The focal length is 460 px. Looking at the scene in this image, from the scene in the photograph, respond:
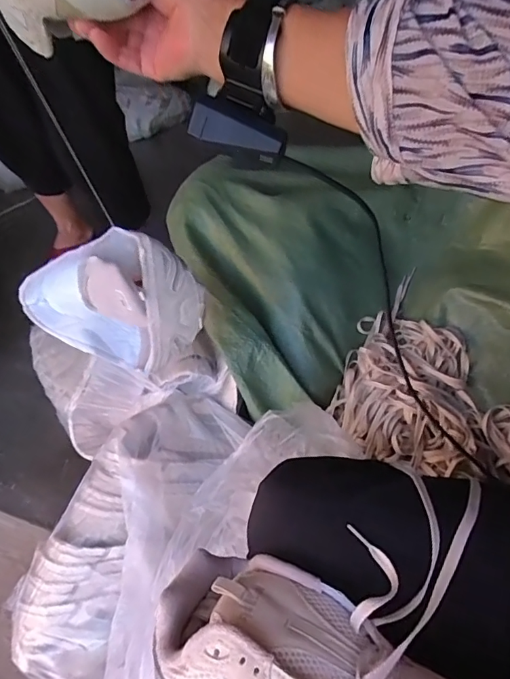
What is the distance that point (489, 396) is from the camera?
0.713 m

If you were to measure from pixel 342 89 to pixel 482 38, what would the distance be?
81mm

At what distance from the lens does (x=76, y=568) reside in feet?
2.023

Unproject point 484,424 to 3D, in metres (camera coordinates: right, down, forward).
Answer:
(0.349, 0.130, 0.684)

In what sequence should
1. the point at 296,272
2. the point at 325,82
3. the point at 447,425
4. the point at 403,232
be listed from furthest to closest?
the point at 403,232 > the point at 296,272 > the point at 447,425 > the point at 325,82

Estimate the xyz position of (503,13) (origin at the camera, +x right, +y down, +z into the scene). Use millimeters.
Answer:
(125, -164, 231)

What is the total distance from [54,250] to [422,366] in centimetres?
101.4

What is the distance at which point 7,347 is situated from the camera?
46.05 inches

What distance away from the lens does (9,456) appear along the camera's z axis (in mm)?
890

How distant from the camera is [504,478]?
0.678 metres

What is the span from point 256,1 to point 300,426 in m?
0.492

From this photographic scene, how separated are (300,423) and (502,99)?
488mm

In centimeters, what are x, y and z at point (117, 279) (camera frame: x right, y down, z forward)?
(-14.8, -6.4, 49.8)

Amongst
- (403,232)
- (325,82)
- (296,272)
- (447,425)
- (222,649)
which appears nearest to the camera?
(222,649)

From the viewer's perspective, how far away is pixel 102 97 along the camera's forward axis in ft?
2.617

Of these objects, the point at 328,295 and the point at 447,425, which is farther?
the point at 328,295

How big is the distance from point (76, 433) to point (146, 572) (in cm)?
29.9

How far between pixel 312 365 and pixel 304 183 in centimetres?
33.4

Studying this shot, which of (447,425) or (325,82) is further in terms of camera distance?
(447,425)

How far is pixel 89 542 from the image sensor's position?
2.075ft

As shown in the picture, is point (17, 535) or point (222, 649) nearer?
point (222, 649)

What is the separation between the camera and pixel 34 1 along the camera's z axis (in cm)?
36.5

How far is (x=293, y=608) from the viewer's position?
0.976 ft
